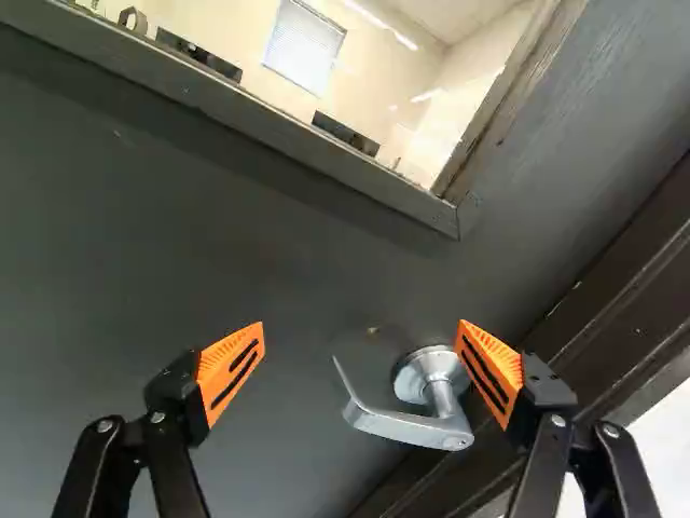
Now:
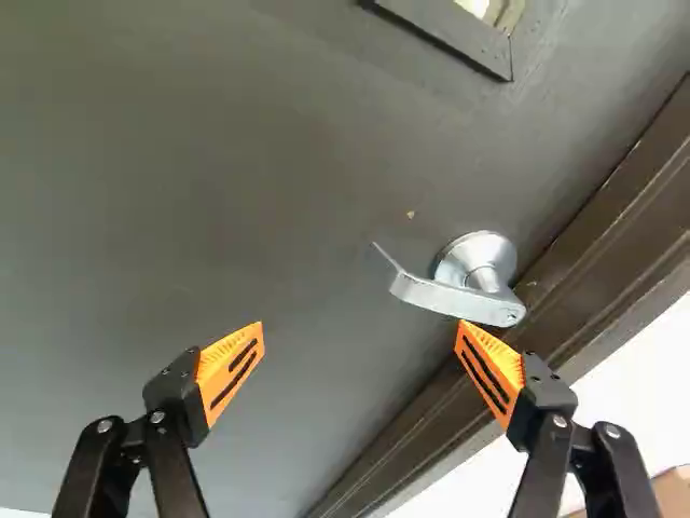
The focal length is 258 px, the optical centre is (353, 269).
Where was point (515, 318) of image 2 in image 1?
[465, 444]
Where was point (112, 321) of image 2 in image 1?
[67, 408]
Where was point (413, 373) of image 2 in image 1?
[375, 467]
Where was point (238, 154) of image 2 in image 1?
[211, 278]
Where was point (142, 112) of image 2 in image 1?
[123, 242]
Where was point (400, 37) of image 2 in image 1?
[363, 202]
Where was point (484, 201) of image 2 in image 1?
[440, 323]
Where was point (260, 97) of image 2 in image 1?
[236, 237]
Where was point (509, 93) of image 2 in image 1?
[457, 248]
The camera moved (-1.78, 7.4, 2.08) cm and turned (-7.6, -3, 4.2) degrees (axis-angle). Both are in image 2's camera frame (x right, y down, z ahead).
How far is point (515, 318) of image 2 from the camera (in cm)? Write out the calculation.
Same point in image 1: (465, 444)
Lens distortion: small
Corrected for the turn = (465, 444) rotated by (7.6, 3, -4.2) degrees = (483, 393)
Shift in y = 393 − 318 = 75 px
Pixels from centre = 393 − 269 = 124 px
Depth = (focal length × move down − pixels from centre × move ahead) ÷ shift = (258 × 7.4 − 124 × 2.08) ÷ 75 = (1909.2 − 257.92) ÷ 75 = 1651.28 ÷ 75 = 22.0 cm
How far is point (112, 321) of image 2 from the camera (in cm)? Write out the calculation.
Same point in image 1: (67, 408)
Lens distortion: too large to triangulate
Estimated depth ≈ 26.9 cm
